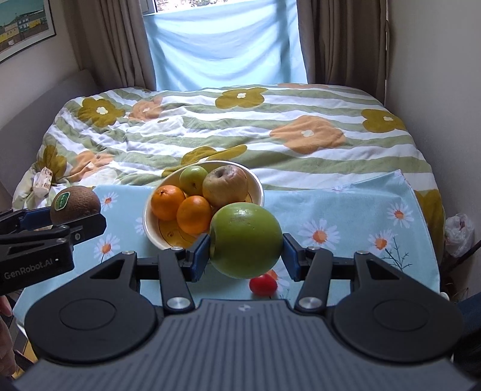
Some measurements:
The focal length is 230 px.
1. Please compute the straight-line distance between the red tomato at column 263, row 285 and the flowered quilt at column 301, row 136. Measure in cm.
Approx. 67.5 cm
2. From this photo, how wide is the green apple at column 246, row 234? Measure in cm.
Approx. 4.2 cm
